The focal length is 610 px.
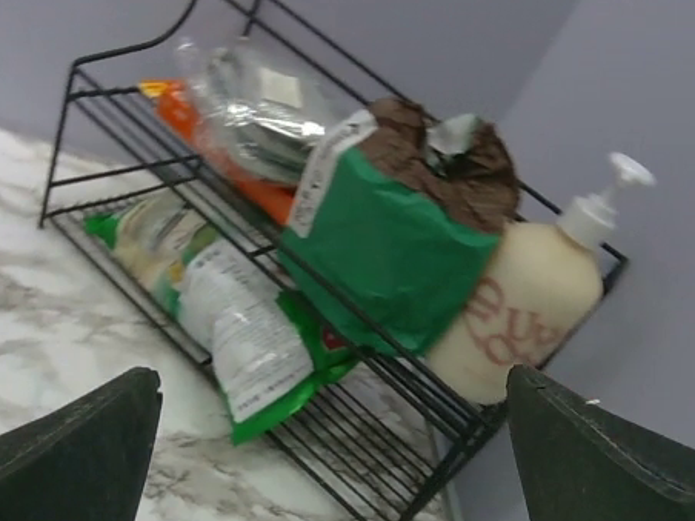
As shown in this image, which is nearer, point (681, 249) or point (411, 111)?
point (411, 111)

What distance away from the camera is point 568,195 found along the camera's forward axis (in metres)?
0.580

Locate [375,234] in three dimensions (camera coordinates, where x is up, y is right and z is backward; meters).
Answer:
(0.016, 0.018, -0.385)

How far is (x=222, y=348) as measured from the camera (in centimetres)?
45.5

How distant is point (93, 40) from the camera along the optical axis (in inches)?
24.42

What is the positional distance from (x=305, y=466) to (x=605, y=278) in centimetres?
29.1

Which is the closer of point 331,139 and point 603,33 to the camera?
point 331,139

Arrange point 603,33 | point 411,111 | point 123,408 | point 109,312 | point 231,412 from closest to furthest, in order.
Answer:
1. point 123,408
2. point 411,111
3. point 231,412
4. point 109,312
5. point 603,33

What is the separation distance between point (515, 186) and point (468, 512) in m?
0.345

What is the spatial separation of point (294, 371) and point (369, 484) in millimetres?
132

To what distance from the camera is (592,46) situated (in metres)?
0.607

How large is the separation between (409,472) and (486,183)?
0.913 feet

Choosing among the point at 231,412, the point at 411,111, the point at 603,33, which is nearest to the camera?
the point at 411,111

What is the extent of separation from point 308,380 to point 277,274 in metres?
0.087

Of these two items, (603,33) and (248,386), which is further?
(603,33)

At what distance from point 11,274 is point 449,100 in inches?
19.03

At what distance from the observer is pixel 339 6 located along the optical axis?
2.044ft

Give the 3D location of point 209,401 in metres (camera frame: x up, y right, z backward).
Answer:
(-0.120, -0.116, -0.505)

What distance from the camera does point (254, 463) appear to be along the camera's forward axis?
0.479 m

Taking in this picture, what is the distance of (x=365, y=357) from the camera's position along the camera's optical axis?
0.447m

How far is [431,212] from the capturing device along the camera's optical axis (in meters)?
0.370

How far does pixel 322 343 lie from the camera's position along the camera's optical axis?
47.1 centimetres

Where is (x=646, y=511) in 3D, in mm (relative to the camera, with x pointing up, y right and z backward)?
(-33, 39, -76)
